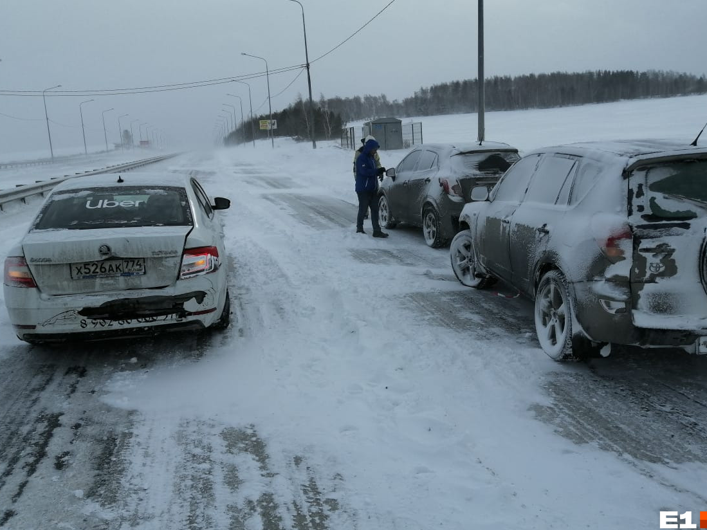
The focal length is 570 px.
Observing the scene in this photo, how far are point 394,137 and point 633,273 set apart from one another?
36.3 meters

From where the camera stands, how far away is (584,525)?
261cm

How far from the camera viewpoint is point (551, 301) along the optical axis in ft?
14.7

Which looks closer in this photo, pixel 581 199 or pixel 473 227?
pixel 581 199

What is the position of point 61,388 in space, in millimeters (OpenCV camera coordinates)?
(-2171, 915, 4248)

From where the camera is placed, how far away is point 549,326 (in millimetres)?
4523

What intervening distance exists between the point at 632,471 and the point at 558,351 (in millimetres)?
1389

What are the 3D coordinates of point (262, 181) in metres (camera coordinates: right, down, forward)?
(-3.83, -3.53, 23.99)

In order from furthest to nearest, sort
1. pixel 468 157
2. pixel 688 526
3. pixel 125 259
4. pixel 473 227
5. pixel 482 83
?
pixel 482 83 > pixel 468 157 > pixel 473 227 > pixel 125 259 > pixel 688 526

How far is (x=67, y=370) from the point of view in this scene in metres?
4.58

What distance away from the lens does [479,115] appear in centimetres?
1469

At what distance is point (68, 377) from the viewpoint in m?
4.44

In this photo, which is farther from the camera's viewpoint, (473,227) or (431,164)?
(431,164)

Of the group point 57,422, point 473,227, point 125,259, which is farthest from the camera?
point 473,227

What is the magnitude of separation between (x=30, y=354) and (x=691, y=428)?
507 centimetres

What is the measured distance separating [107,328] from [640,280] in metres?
3.81

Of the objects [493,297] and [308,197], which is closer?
[493,297]

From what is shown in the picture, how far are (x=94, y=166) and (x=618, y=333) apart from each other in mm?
52726

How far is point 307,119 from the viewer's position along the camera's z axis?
78604 millimetres

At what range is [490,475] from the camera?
301 cm

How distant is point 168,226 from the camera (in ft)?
15.9

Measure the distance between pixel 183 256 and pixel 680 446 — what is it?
365 centimetres

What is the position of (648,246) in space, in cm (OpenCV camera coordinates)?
(187, -12, 363)
